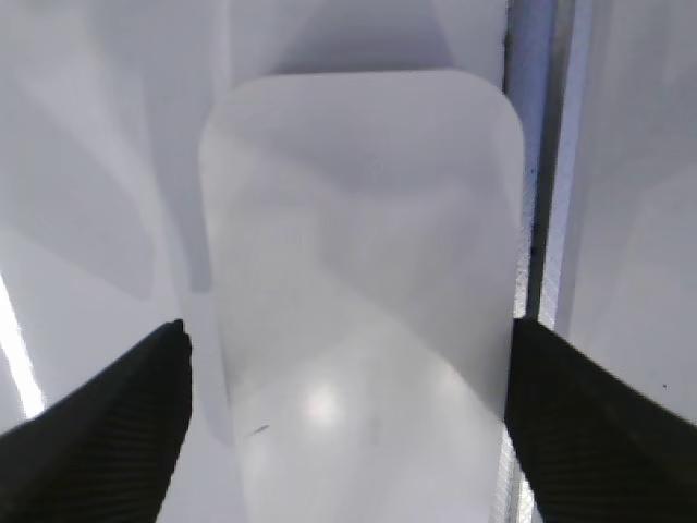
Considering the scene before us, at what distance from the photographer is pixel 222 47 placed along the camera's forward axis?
12.7 cm

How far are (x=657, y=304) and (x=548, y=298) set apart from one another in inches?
1.43

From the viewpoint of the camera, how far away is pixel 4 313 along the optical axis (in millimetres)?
159

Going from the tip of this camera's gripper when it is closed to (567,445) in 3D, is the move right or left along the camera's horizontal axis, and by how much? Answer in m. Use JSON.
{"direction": "right", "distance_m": 0.037}

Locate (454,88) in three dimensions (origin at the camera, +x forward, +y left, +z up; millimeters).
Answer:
(111, -21, 32)

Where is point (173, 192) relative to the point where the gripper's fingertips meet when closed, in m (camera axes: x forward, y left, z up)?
(0.026, 0.048, 0.039)

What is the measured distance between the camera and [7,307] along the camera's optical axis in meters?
0.16

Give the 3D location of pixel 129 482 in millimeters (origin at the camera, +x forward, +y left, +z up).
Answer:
(91, 37, -40)

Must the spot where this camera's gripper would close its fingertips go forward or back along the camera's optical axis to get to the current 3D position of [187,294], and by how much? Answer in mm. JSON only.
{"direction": "forward", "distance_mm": 39}

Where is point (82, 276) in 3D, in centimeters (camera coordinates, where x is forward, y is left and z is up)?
(15.6, 7.8, -1.0)

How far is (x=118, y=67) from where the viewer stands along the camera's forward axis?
0.13 meters

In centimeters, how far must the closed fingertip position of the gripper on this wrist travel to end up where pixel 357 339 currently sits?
0.6

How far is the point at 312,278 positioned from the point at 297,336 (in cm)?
1.5

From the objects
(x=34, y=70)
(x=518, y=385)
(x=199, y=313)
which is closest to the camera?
(x=518, y=385)

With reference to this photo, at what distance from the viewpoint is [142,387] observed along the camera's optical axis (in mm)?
95

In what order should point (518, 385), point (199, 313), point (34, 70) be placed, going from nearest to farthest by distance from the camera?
point (518, 385), point (34, 70), point (199, 313)

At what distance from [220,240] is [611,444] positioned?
3.30 inches

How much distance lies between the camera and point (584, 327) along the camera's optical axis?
172 mm

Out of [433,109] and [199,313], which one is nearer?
[433,109]

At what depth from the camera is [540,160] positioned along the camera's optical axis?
14.4cm

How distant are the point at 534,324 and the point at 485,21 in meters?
0.07

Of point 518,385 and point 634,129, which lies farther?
point 634,129

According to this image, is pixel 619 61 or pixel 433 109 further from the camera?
pixel 619 61

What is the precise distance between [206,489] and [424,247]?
0.13 meters

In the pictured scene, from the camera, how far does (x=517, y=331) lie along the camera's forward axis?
0.359 feet

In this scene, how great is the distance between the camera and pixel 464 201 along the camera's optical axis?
11.7 cm

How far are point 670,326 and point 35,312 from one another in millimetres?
197
